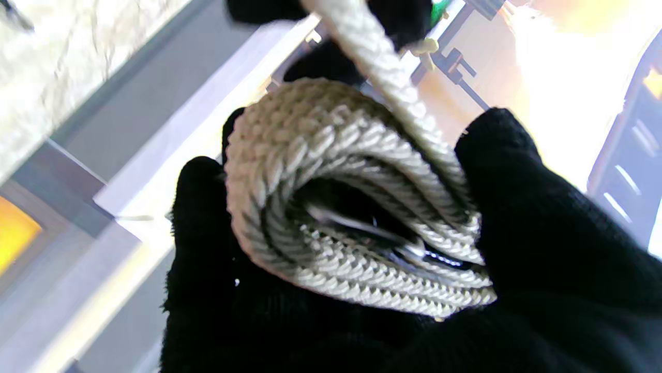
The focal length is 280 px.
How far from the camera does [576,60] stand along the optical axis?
1.681 ft

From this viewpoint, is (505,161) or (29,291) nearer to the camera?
(505,161)

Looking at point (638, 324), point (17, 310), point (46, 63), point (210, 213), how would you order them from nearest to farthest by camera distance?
point (638, 324) → point (210, 213) → point (46, 63) → point (17, 310)

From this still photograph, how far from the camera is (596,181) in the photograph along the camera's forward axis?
49.2 centimetres

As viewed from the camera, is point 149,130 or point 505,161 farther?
point 149,130

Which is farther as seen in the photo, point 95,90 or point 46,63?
point 95,90

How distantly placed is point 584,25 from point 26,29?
0.806 m

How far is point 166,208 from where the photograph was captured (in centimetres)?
33.2

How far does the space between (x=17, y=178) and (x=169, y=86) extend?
19.2cm

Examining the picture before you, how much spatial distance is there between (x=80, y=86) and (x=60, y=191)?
0.391ft

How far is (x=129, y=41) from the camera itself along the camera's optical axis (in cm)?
32.1

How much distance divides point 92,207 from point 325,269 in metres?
0.359

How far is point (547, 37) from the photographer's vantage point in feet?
1.644

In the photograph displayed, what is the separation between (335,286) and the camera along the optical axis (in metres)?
0.082

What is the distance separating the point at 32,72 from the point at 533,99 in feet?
2.144

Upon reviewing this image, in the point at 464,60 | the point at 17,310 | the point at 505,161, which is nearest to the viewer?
the point at 505,161

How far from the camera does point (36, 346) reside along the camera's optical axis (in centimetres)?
29.2

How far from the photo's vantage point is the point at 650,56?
22.30 inches

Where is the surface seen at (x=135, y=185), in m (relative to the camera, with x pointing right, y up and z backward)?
(-0.229, 0.002, -0.329)

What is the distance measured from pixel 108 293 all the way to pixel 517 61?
2.221ft

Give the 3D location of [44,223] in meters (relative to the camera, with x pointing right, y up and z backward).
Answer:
(-0.316, -0.040, -0.306)

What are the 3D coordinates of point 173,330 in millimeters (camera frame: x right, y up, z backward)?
(-47, -43, -84)

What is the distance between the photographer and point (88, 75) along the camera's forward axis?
0.303 meters
